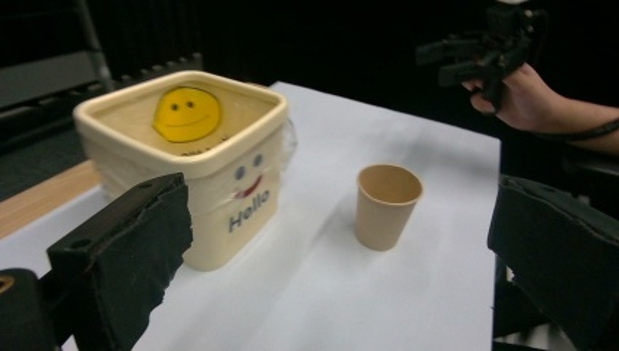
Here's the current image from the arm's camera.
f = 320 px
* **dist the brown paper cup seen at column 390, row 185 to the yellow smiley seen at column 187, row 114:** 11 in
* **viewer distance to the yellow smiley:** 16 in
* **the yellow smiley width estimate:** 3 in
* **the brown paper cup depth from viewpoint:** 15 in
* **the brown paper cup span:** 4 in
